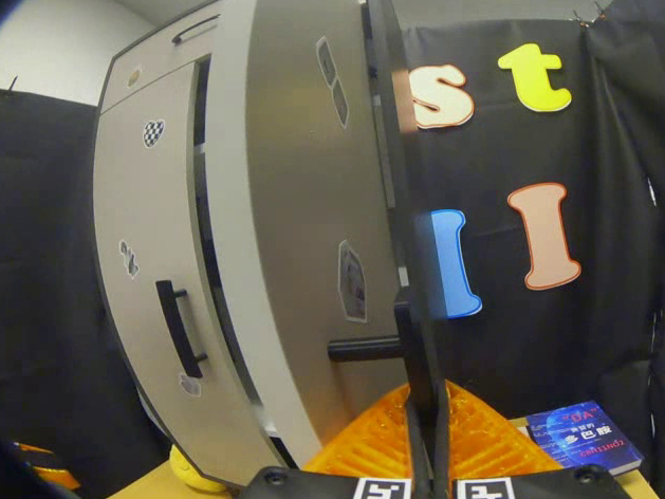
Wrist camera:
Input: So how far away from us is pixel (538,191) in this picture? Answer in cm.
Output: approx. 75.0 centimetres
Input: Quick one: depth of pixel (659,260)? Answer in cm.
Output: approx. 56.8 centimetres
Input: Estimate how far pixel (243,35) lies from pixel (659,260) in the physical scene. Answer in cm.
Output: approx. 99.8 centimetres
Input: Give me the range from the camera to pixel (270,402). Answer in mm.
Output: approx. 113 millimetres
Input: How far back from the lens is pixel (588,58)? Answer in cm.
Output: approx. 66.8 centimetres
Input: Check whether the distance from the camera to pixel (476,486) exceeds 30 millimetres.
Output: yes
